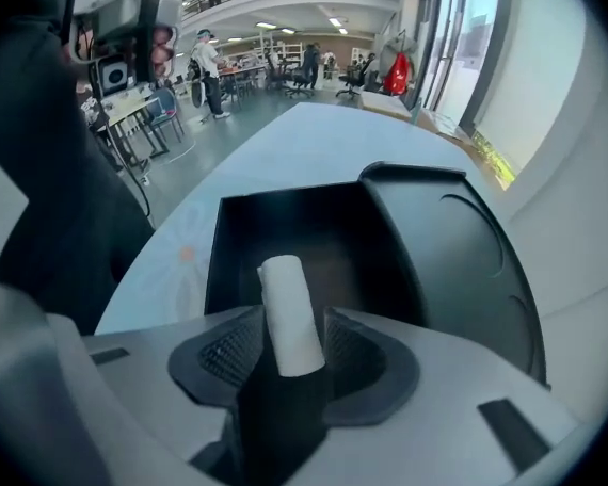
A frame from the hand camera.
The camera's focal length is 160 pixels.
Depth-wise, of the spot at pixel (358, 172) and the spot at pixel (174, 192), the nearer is the spot at pixel (358, 172).
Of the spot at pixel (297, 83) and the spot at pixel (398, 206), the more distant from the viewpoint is the spot at pixel (297, 83).
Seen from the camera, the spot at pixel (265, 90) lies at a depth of 3.1 m.
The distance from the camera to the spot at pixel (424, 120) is 0.7 m.
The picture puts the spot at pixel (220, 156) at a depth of 1.5 m.
